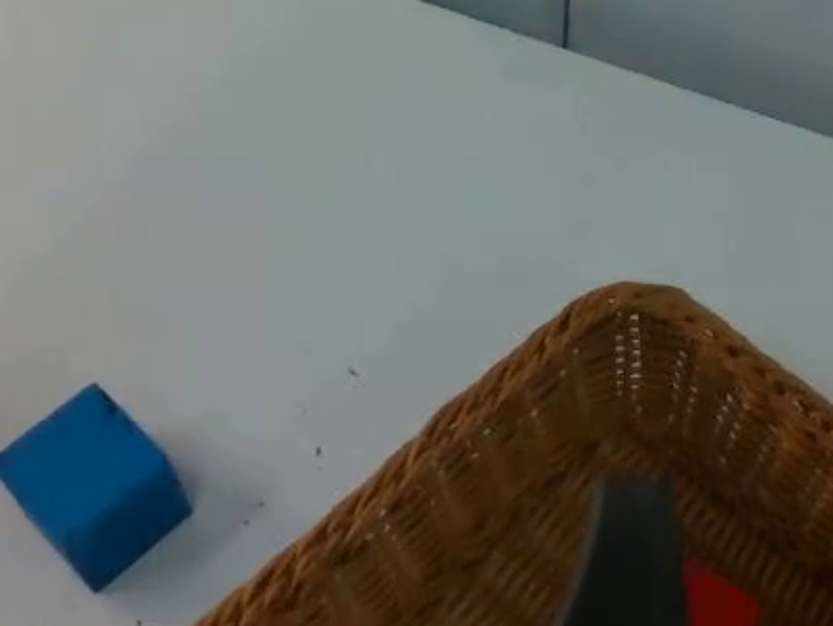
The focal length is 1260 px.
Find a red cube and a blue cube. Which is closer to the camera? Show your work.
Red cube: at (717, 612), depth ≈ 43.8 cm
Blue cube: at (92, 484), depth ≈ 48.3 cm
Compare the depths: 43.8 < 48.3
Answer: red cube
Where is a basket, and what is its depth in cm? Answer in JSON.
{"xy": [780, 407], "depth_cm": 48.6}
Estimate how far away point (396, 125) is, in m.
0.66
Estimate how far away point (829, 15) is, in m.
0.64
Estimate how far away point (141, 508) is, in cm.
49.5
